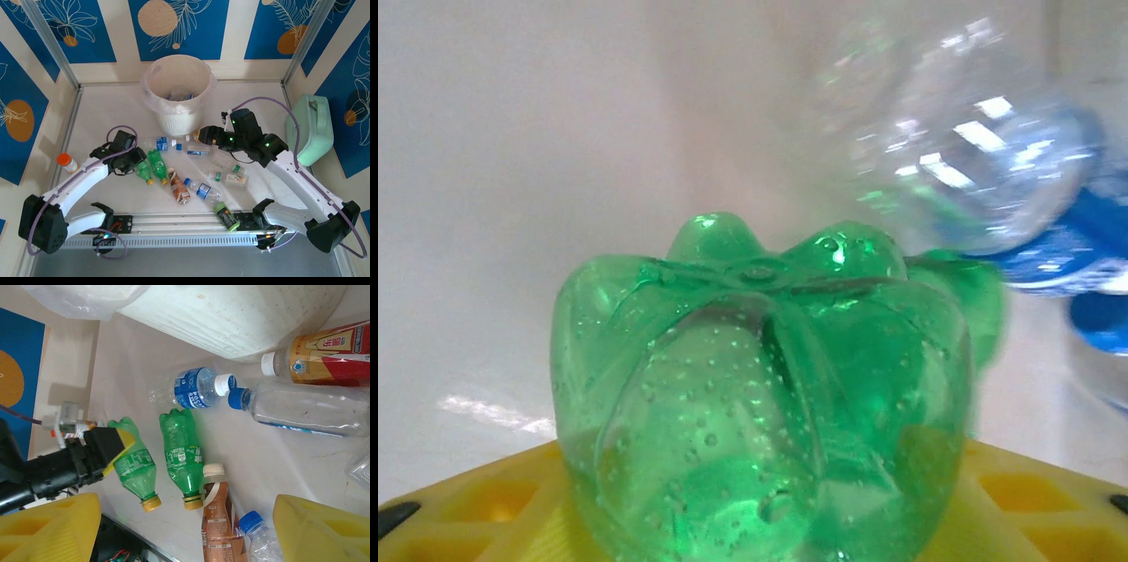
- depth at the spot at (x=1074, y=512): 6.1 cm
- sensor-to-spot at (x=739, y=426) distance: 6.0 cm
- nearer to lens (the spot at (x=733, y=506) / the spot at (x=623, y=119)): The spot at (x=733, y=506)
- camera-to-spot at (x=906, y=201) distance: 13.8 cm
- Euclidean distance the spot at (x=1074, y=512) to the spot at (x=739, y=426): 4.6 cm
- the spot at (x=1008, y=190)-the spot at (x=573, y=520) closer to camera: The spot at (x=573, y=520)
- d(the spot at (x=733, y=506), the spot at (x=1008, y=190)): 12.1 cm
